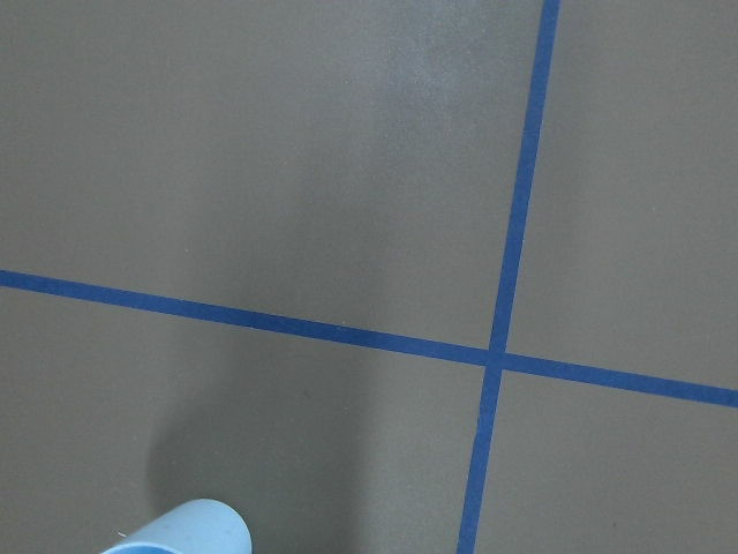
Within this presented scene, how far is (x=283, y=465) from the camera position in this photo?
12.69 inches

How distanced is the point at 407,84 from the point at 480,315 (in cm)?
14.7

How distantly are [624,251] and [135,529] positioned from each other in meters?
0.340

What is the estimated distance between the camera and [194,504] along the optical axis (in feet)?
1.005

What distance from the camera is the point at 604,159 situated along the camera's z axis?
317mm

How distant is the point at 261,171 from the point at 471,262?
0.458ft

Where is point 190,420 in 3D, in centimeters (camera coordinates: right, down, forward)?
(-10.9, 8.9, 32.5)

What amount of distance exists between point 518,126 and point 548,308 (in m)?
0.111

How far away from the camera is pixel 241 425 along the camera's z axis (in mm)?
324

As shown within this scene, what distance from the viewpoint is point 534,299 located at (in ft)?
1.041

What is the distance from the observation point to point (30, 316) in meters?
0.332

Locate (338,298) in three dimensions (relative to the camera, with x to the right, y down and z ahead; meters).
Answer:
(-0.019, 0.014, 0.323)

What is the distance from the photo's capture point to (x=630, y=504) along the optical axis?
0.312 m

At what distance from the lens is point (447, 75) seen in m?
0.323

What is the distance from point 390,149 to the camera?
12.74 inches

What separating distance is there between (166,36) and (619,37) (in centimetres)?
27.8

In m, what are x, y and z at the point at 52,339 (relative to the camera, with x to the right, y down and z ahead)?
(-0.198, 0.040, 0.331)

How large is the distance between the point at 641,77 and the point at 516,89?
7.5 cm
